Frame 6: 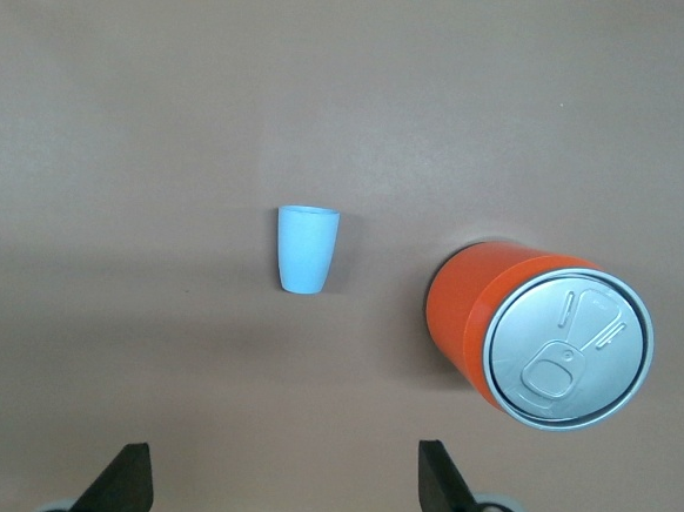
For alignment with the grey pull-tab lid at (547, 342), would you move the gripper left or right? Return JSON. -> {"result": "right"}
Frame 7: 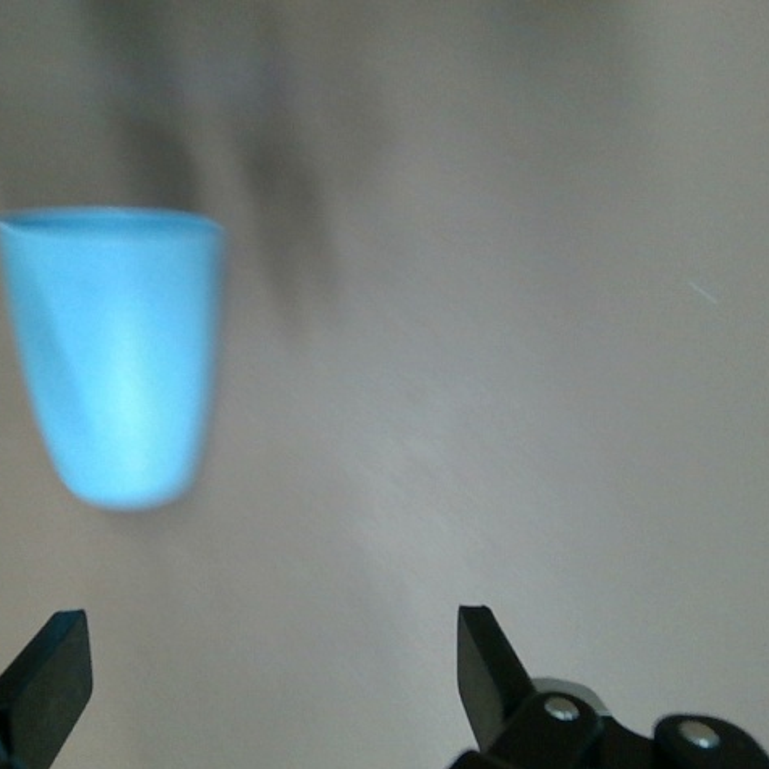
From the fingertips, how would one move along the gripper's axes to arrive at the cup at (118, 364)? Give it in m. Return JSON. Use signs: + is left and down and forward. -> {"left_m": 0.056, "down_m": -0.063, "forward_m": 0.056}
